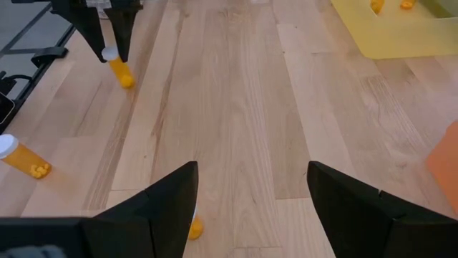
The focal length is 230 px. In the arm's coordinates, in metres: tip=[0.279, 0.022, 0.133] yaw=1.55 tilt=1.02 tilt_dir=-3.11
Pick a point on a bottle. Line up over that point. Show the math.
Bottle: pixel (18, 156)
Spot straight below the gripper: (253, 242)
Error right in the picture ~ -0.247 m
Error up in the picture ~ 0.075 m
Picture right, in the arm's axes = (cos(yaw), sin(yaw)) = (cos(1.55), sin(1.55)) = (0.021, 1.000)
Picture up, in the arm's axes = (-sin(yaw), cos(yaw)) = (-1.000, 0.021)
Move = error right * picture right + error up * picture up = -0.247 * (0.021, 1.000) + 0.075 * (-1.000, 0.021) = (-0.080, -0.245) m
Target = tip + move = (0.279, 0.022) + (-0.080, -0.245) = (0.199, -0.223) m
Length of the move = sqrt((-0.080)**2 + (-0.245)**2) = 0.258 m
Lined up to begin with (within 0.02 m)? 0.258 >= 0.02, so no
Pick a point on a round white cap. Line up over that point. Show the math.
Round white cap: pixel (8, 140)
Spot straight below the gripper: (253, 242)
Error right in the picture ~ -0.247 m
Error up in the picture ~ 0.084 m
Picture right, in the arm's axes = (cos(yaw), sin(yaw)) = (cos(1.55), sin(1.55)) = (0.021, 1.000)
Picture up, in the arm's axes = (-sin(yaw), cos(yaw)) = (-1.000, 0.021)
Move = error right * picture right + error up * picture up = -0.247 * (0.021, 1.000) + 0.084 * (-1.000, 0.021) = (-0.089, -0.245) m
Target = tip + move = (0.279, 0.022) + (-0.089, -0.245) = (0.190, -0.223) m
Length of the move = sqrt((-0.089)**2 + (-0.245)**2) = 0.261 m
Lined up to begin with (within 0.02 m)? 0.261 >= 0.02, so no
